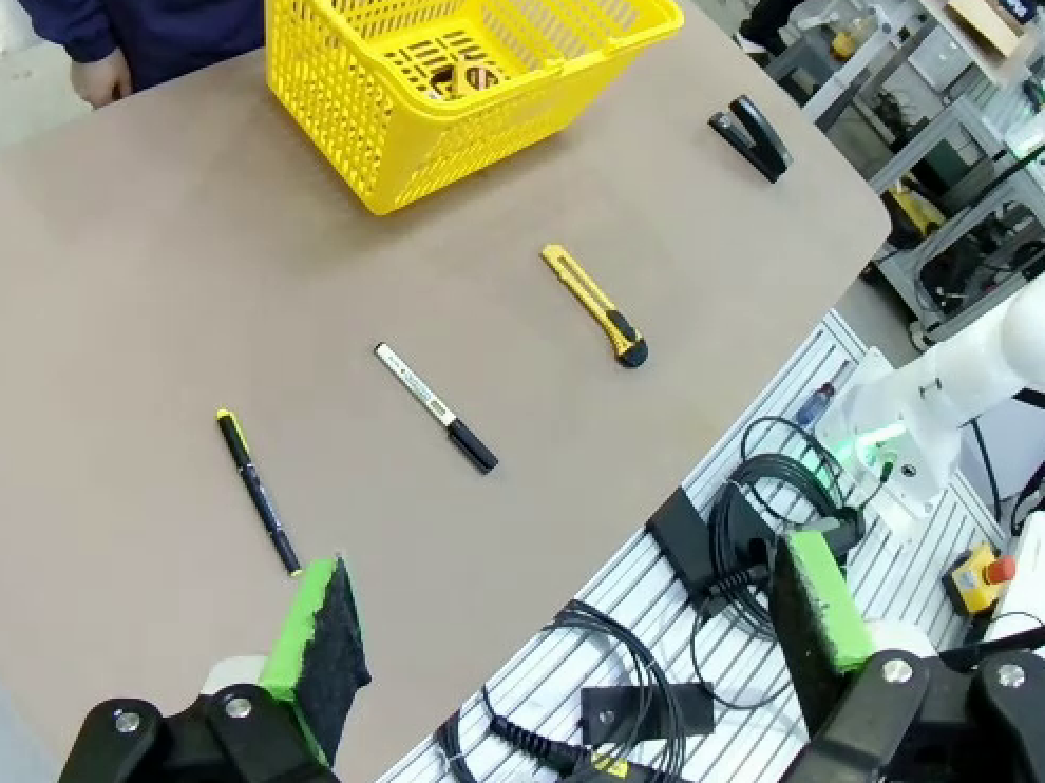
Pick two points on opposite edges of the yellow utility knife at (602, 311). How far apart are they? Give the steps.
Actual size: about 14.1 cm
Endpoints: (554, 245), (640, 363)
Size in pixels = sqrt((640 - 554)^2 + (363 - 245)^2) = 146 px
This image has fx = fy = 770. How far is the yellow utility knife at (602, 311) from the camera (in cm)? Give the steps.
Distance = focal length * actual size / size in pixels = 770 * 14.1 / 146 = 74.4 cm
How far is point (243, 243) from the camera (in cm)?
62.0
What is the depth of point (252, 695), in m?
0.100
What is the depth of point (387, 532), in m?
0.554
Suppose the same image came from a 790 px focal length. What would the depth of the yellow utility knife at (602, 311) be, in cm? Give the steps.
Distance = focal length * actual size / size in pixels = 790 * 14.1 / 146 = 76.3 cm
